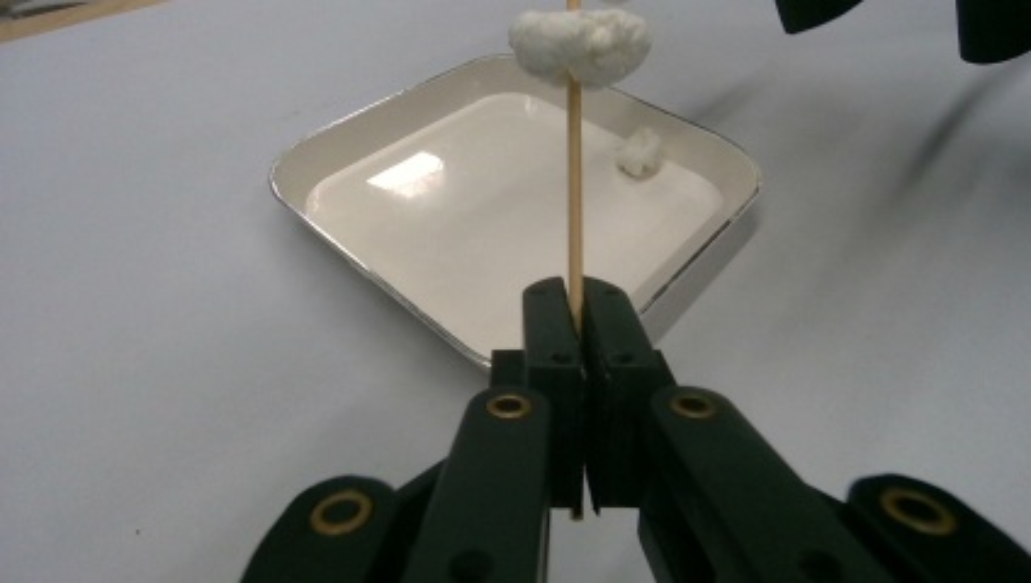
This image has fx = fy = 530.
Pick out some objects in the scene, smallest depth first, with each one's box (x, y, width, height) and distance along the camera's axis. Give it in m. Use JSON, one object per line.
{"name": "white tray", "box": [270, 56, 489, 311], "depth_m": 0.218}
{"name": "white marshmallow", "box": [615, 126, 46, 51], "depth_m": 0.223}

